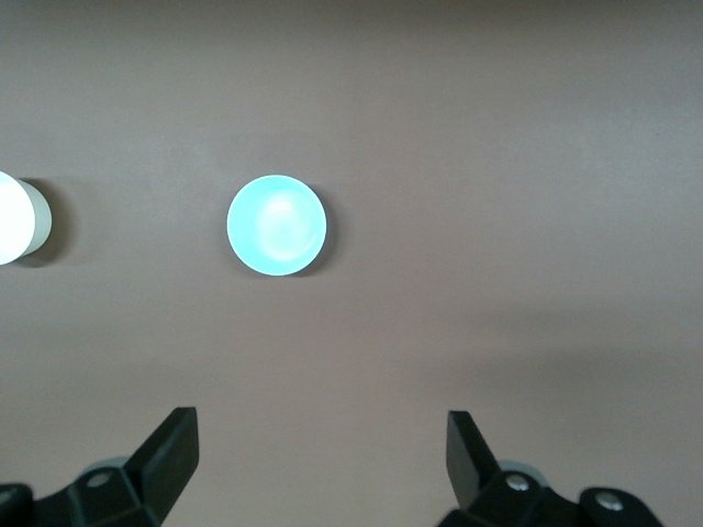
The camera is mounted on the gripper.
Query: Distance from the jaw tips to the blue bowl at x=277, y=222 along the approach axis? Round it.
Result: Something like 15 inches.
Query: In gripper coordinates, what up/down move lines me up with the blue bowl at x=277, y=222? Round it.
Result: It's 3 inches up in the gripper's frame.
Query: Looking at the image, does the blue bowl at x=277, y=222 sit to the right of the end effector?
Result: No
